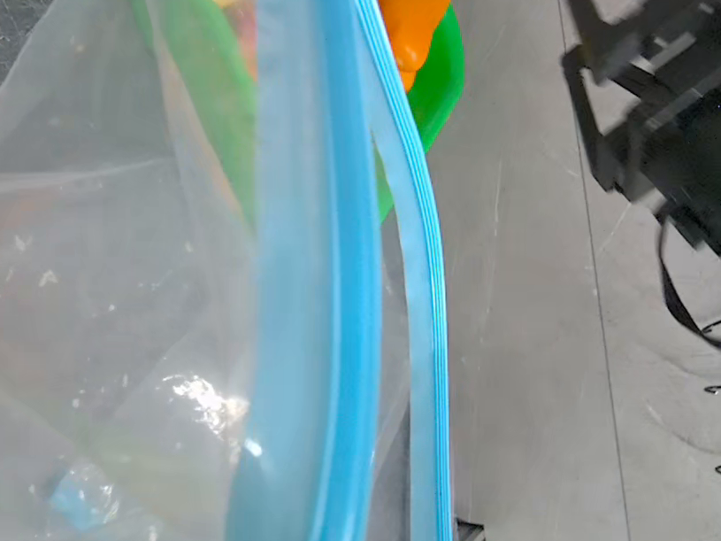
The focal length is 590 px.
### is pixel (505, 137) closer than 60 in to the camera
yes

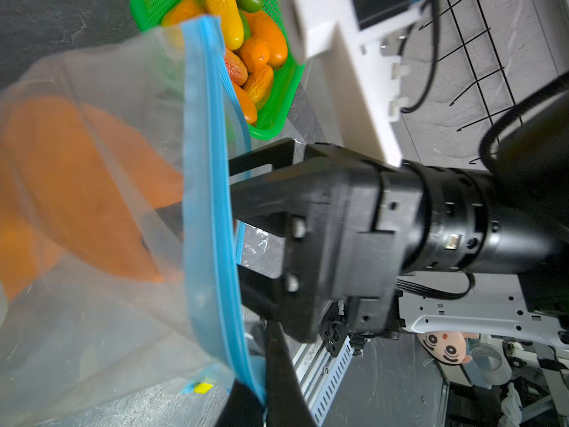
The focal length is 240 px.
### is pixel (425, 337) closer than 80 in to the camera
yes

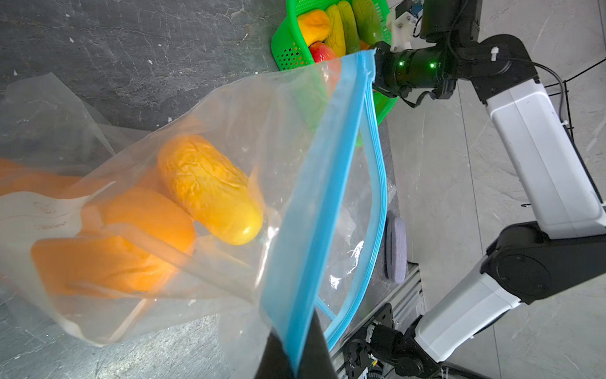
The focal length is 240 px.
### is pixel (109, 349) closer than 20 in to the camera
yes

